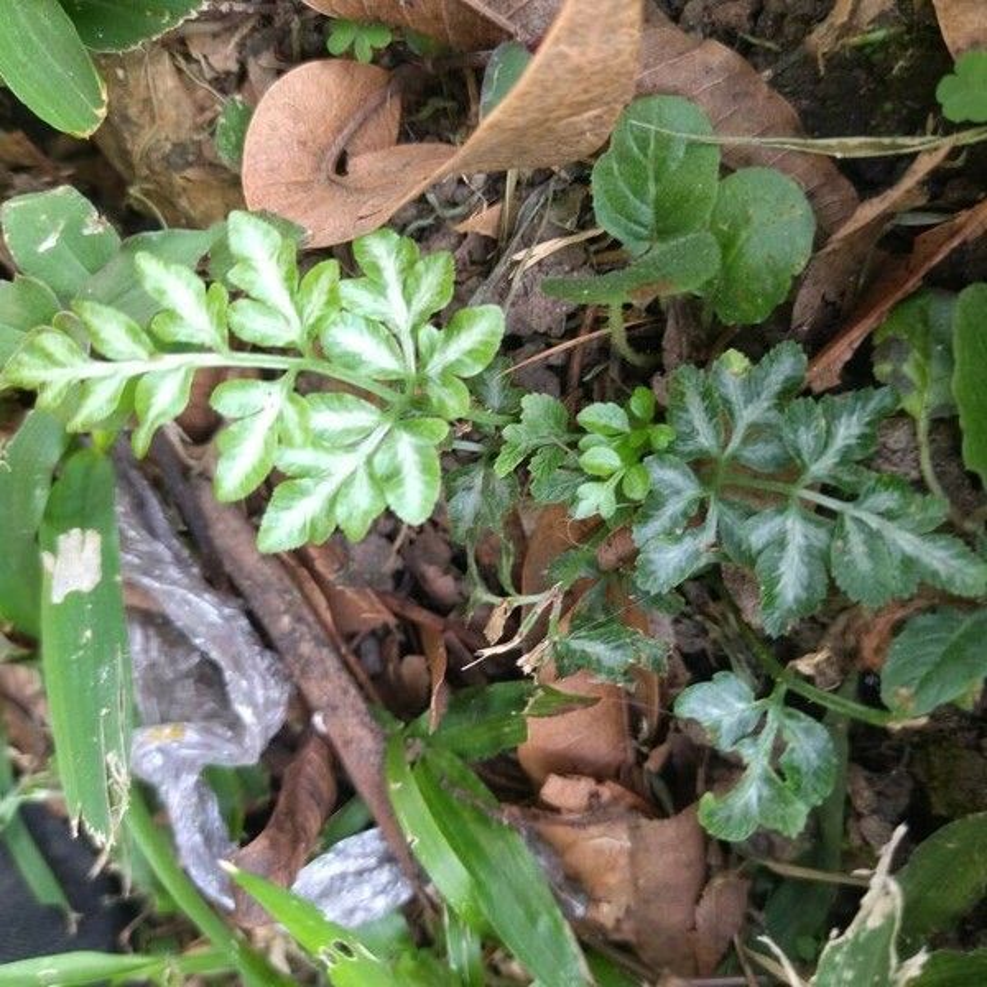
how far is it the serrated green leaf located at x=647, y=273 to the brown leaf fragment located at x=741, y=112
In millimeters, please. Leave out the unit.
47

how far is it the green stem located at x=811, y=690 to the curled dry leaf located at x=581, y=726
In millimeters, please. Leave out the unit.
66

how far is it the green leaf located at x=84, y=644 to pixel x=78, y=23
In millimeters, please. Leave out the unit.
140

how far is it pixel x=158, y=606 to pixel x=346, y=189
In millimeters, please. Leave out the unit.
124

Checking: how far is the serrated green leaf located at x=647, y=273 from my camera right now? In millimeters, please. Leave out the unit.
326

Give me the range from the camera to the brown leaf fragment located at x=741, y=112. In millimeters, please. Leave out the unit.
347

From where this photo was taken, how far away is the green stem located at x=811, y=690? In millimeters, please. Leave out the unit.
352

